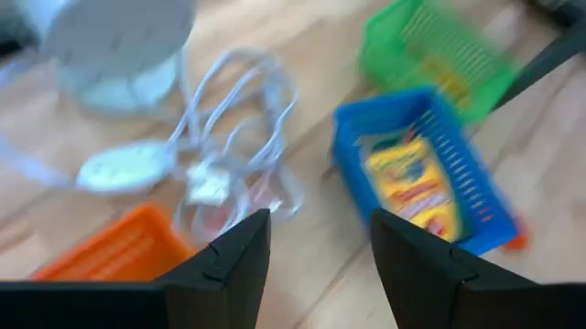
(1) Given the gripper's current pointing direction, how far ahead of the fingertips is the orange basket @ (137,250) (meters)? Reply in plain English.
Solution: About 0.084 m, forward only.
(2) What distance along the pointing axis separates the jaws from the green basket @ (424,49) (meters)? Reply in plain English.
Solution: It's 0.304 m.
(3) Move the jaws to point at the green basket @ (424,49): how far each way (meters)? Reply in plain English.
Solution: Move 0.151 m right and 0.068 m up.
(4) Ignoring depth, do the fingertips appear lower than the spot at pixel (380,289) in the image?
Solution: No.
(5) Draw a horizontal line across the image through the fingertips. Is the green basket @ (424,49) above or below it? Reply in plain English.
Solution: In the image, the green basket @ (424,49) is above the fingertips.
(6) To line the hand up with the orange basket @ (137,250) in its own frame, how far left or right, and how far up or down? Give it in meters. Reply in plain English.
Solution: It's 0.125 m left and 0.075 m down.
